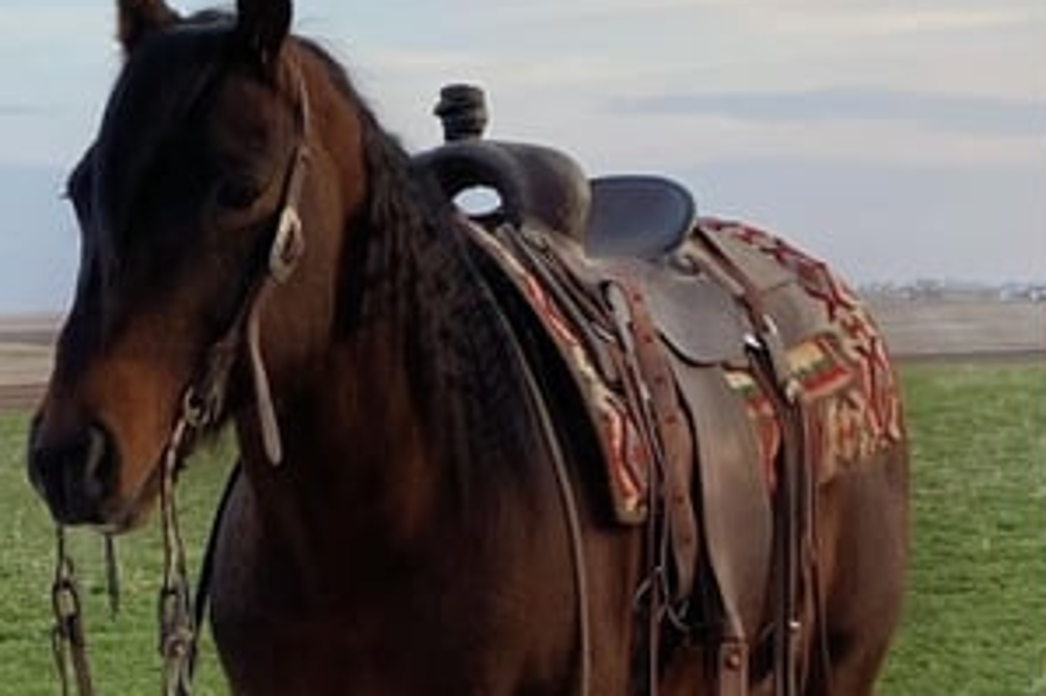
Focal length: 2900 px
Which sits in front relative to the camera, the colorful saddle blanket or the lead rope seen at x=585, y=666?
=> The lead rope.
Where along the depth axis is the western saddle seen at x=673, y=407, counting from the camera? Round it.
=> 372 centimeters.
